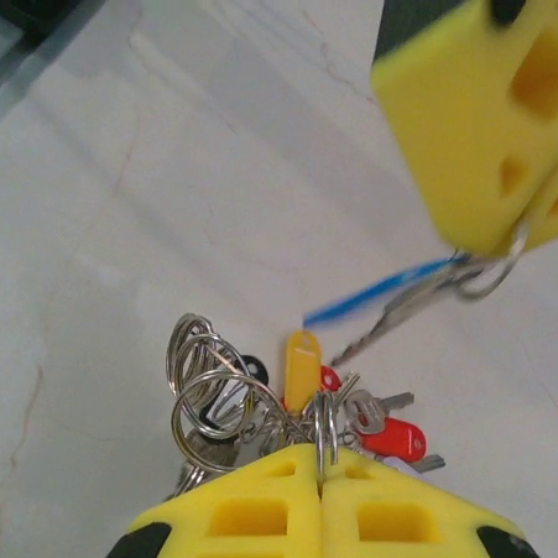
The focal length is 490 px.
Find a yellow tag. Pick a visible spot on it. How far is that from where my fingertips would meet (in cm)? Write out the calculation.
Where the fingertips would meet: at (322, 470), depth ≈ 9.4 cm
Yellow tag: at (300, 365), depth ≈ 24.7 cm
Ahead = object depth - fingertip depth = 24.7 - 9.4 = 15.3 cm
Right of the fingertips ≈ -0.9 cm
Down from the fingertips ≈ 0.1 cm
Straight-line distance = √(ahead² + right² + down²) = √(15.3² + (-0.9)² + 0.1²) = 15.3 cm
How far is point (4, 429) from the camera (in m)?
0.176
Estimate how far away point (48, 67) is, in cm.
25.0
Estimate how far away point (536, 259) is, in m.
0.458
